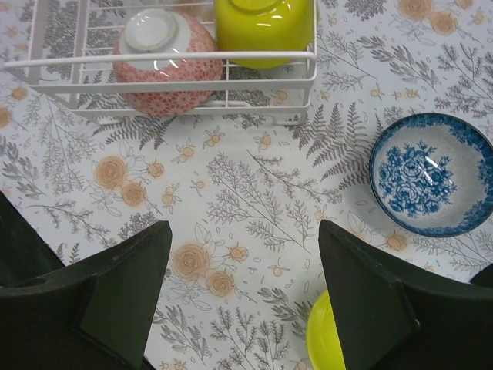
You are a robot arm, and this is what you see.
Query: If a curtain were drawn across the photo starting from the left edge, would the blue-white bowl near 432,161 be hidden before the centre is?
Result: No
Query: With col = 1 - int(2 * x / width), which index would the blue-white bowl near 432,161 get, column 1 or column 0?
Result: Column 0
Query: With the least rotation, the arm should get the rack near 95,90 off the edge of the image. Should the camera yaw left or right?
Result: Right
